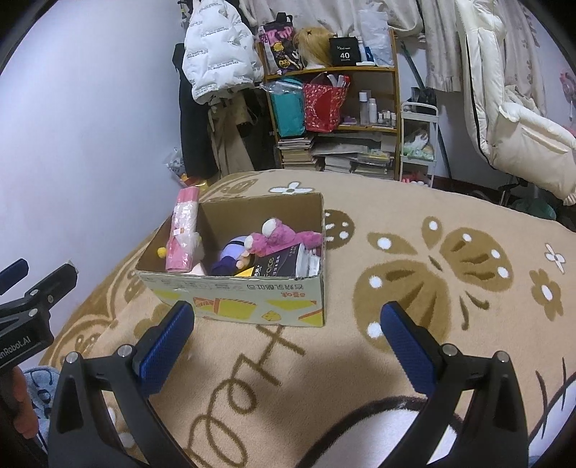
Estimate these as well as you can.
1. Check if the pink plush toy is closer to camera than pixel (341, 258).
Yes
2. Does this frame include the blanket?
Yes
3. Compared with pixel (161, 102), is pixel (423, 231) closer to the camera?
Yes
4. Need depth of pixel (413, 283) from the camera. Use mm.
288 millimeters
